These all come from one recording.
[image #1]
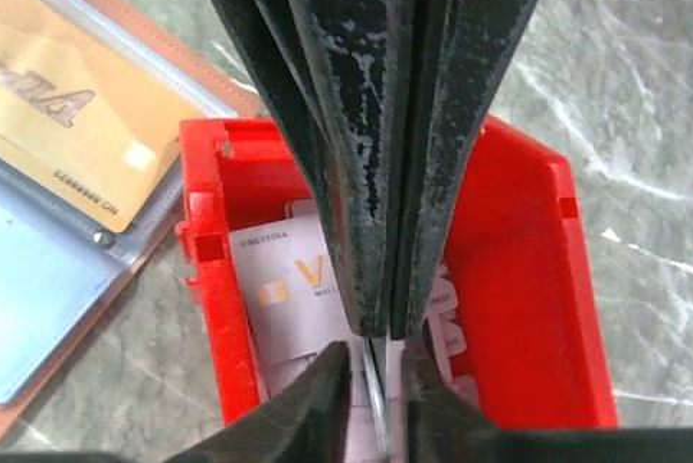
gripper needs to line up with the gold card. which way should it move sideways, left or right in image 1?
left
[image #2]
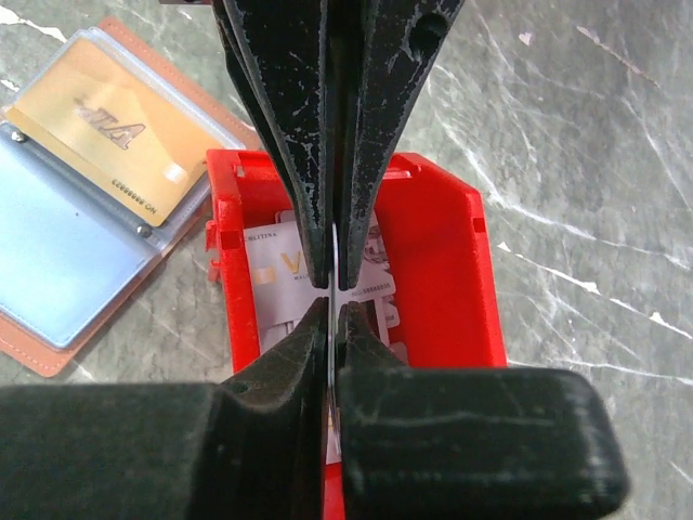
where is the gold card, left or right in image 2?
left
